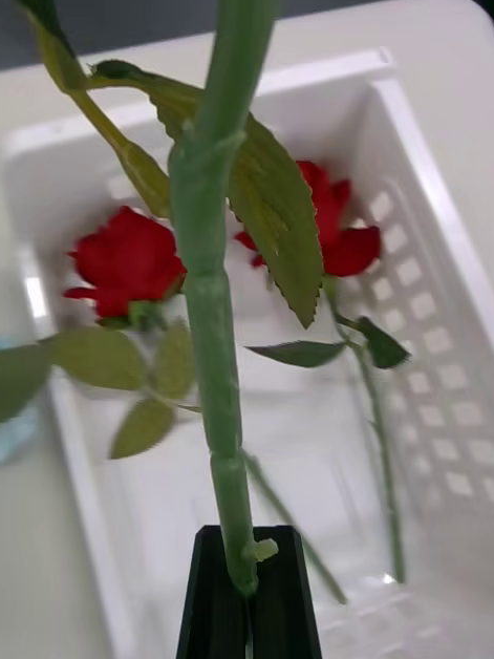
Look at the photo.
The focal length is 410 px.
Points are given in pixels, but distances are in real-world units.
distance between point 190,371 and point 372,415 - 143 millimetres.
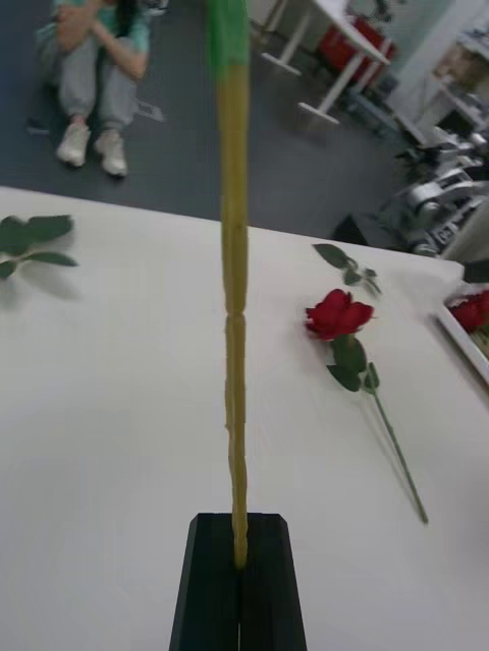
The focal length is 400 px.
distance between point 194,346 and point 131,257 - 138 millimetres.
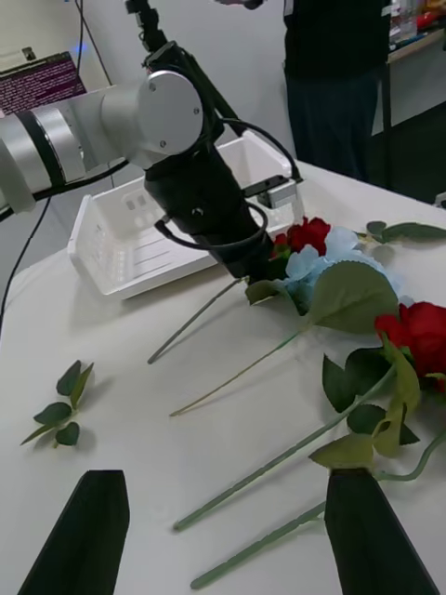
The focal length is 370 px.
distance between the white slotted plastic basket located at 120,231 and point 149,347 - 350 millimetres.
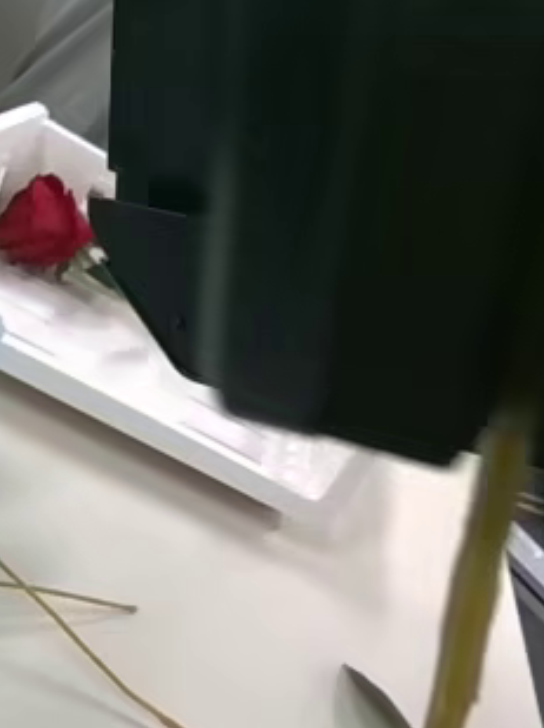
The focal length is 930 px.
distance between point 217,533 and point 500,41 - 593 millimetres.
